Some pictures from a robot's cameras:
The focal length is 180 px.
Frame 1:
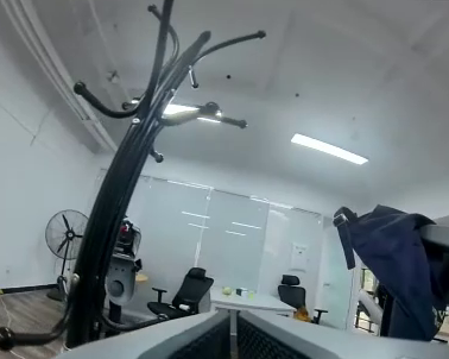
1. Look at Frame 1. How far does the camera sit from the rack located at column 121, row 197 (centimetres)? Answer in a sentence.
Its depth is about 25 cm.
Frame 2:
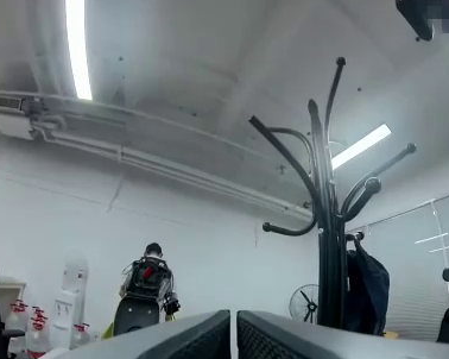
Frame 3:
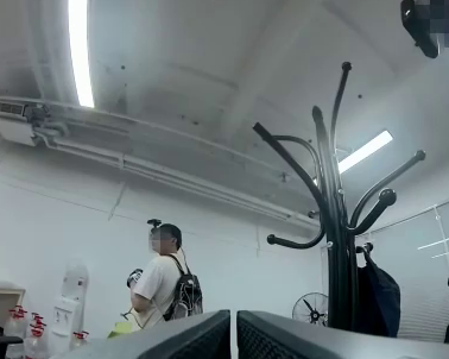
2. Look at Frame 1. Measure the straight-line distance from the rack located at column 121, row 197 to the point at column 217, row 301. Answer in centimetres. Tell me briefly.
approx 183 cm
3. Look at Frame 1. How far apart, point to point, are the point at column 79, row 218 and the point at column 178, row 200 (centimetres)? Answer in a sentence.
My estimate is 175 cm.
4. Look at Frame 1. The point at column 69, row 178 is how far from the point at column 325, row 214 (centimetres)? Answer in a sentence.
It's about 484 cm.
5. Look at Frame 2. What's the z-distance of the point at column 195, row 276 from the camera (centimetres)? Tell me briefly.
Somewhere near 238 cm.
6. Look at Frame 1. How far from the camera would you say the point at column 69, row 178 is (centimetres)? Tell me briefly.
Somewhere near 263 cm.
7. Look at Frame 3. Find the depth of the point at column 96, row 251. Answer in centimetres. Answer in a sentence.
The depth is 207 cm.
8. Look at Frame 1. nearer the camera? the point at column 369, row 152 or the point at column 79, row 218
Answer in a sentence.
The point at column 79, row 218 is closer.
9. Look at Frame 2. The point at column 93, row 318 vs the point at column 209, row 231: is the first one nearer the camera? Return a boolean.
True
